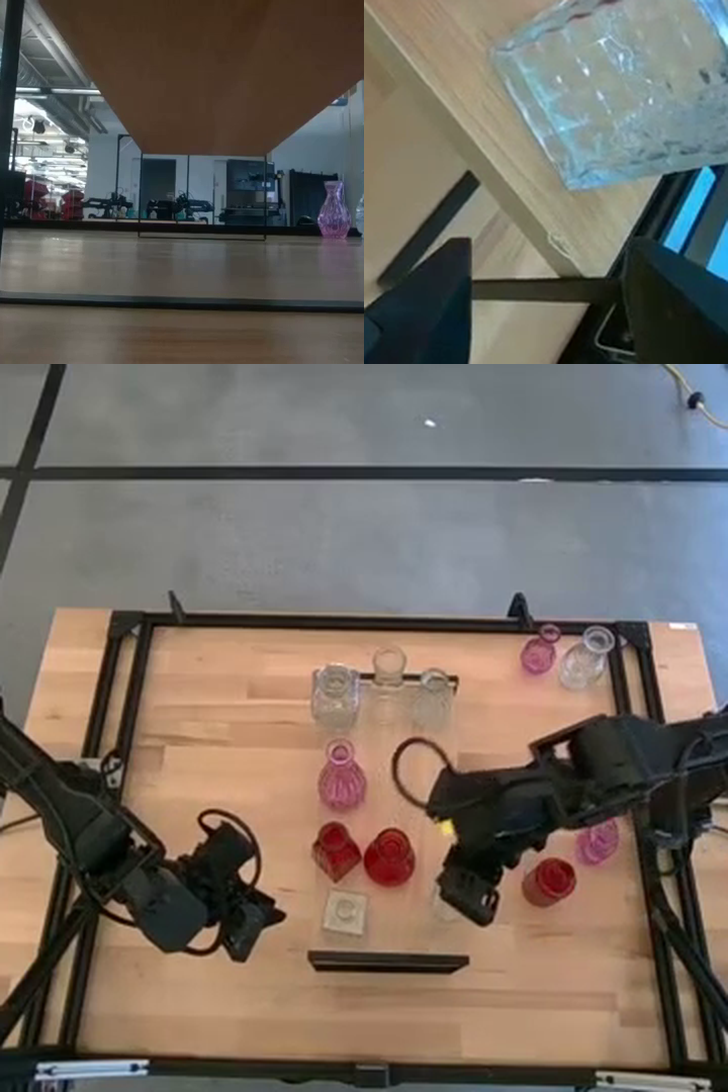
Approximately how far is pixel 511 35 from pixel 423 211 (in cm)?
15.9

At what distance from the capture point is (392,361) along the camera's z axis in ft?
0.202

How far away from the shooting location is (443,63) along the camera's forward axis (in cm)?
16.2

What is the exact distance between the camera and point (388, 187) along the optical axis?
11.88 inches

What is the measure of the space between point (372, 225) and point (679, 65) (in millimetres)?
199

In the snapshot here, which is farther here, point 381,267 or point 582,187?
point 381,267

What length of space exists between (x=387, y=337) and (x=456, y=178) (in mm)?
267

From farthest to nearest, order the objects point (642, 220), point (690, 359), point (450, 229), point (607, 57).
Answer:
point (450, 229), point (642, 220), point (607, 57), point (690, 359)

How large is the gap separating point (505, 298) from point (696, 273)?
0.448 feet

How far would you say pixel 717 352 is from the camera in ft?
0.241

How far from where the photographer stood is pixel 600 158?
0.172 metres

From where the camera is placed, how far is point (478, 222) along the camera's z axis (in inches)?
13.27

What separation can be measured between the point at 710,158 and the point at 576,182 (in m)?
0.046

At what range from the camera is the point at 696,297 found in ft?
0.269

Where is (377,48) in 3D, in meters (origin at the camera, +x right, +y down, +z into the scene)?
(-0.046, -0.036, 0.156)

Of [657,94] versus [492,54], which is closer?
[657,94]

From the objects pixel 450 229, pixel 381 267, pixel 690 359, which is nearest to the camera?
pixel 690 359

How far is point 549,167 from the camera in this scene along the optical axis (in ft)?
0.600

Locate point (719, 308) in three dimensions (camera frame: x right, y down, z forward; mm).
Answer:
(22, 16, 79)

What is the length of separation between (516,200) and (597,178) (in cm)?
2.5

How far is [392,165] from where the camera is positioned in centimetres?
30.5

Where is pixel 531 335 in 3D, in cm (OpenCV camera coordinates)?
(-1.0, 9.0, 35.3)
